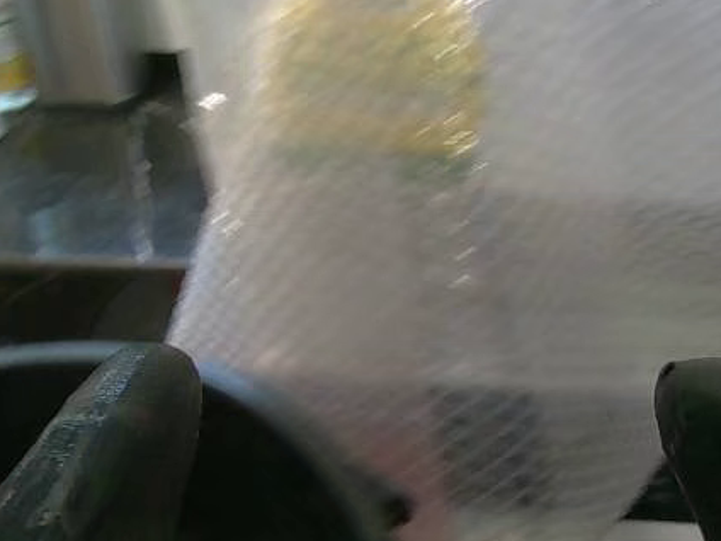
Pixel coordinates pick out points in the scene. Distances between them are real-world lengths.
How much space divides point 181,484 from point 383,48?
0.170 m

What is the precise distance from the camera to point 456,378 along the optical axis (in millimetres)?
286

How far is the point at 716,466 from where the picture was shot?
8.3 cm

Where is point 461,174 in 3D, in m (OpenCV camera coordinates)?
(0.036, -0.034, 0.247)

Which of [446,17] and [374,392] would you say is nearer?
[446,17]

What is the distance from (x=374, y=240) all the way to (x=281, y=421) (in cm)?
7.2

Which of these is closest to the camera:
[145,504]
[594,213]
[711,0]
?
[145,504]

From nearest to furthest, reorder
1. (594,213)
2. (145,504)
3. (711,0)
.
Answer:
(145,504), (711,0), (594,213)

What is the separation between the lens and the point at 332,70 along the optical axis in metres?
0.225

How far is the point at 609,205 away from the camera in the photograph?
256 mm

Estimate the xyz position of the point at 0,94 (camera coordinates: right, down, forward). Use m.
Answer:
(-0.312, -0.152, 0.606)

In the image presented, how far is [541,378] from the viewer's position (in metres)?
0.286

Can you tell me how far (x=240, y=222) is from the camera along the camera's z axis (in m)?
0.250

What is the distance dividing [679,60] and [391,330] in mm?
134

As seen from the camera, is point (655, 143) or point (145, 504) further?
point (655, 143)

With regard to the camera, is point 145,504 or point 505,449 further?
point 505,449

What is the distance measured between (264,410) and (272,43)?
0.120 meters

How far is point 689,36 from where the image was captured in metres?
0.221

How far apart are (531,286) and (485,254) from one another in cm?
2.5

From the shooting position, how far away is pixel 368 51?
223 millimetres

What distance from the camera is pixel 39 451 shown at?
0.068 meters

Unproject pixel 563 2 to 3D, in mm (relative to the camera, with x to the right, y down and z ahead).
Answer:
(63, -83, 218)

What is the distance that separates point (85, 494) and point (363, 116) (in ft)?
0.606
